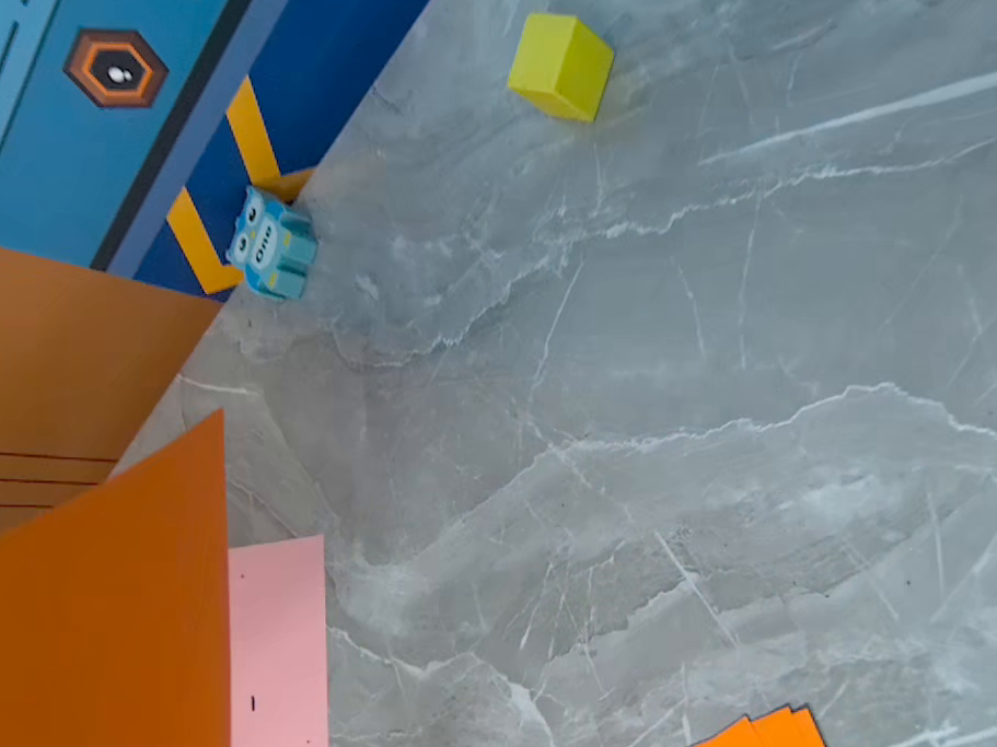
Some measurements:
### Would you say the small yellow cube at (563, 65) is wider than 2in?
No

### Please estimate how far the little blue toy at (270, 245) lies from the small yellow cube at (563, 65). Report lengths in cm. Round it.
Best guess: 24cm.

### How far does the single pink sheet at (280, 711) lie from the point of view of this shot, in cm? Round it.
That's 45cm.

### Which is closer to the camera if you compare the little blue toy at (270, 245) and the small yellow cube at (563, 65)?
Going with the small yellow cube.

